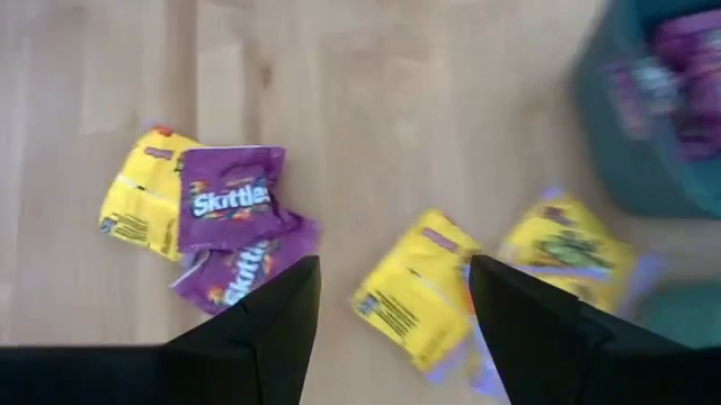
Which 3D move takes the purple packet at [223, 276] to the small yellow packet at [411, 296], stated as camera left/right, up/down and forward/back distances?
A) left 4.7 inches, then down 0.4 inches, then back 0.5 inches
B) right 4.7 inches, then down 0.4 inches, then back 0.5 inches
Answer: B
Is the small yellow packet at [411, 296] narrow enough for the fingers, given they open to 1.5 inches?
A) Yes
B) No
Answer: B
